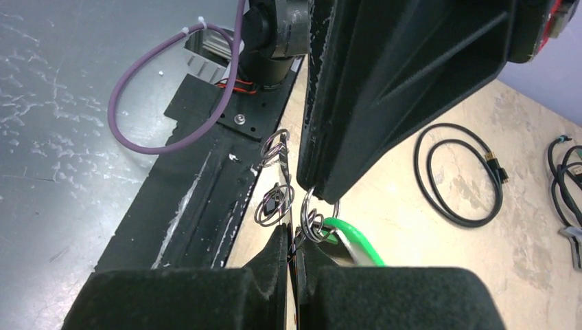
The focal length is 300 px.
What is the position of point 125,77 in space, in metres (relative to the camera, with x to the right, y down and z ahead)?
(-0.196, -0.105, 0.339)

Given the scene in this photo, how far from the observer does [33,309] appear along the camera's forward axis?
0.810ft

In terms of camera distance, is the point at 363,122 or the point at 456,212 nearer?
the point at 363,122

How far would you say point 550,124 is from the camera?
0.609 m

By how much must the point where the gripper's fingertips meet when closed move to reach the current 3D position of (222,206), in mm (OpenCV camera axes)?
(-81, 16, 184)

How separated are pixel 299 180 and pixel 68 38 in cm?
37.9

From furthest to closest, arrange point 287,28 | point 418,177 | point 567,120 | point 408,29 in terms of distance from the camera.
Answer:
point 567,120, point 418,177, point 287,28, point 408,29

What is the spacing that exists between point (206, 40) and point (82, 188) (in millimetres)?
236

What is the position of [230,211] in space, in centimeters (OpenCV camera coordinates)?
(-7.4, 4.7, 33.4)

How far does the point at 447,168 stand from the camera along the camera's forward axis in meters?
0.469

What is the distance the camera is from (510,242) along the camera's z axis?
0.458m

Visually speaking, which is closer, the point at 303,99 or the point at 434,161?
the point at 303,99

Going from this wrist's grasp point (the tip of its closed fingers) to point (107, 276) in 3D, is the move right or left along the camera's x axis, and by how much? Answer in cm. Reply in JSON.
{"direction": "left", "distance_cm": 2.0}

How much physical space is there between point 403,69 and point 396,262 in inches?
13.45

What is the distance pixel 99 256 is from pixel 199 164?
13.0 cm

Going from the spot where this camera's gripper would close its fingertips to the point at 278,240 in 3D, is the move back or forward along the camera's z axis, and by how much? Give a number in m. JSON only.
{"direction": "back", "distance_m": 0.037}

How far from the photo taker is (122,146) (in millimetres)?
316

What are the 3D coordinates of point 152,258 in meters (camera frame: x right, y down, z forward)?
(-0.141, 0.087, 0.289)

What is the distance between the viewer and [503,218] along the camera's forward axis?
0.471 m

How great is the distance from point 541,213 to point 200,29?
2.028 feet

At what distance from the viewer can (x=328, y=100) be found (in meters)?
0.092

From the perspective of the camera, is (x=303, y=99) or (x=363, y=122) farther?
(x=303, y=99)

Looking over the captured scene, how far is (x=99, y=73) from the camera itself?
0.334 m

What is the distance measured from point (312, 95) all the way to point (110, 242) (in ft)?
0.910

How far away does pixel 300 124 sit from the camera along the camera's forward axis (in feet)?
1.339

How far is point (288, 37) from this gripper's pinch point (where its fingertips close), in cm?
20.9

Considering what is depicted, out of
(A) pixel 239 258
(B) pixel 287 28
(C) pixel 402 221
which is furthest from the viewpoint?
(C) pixel 402 221
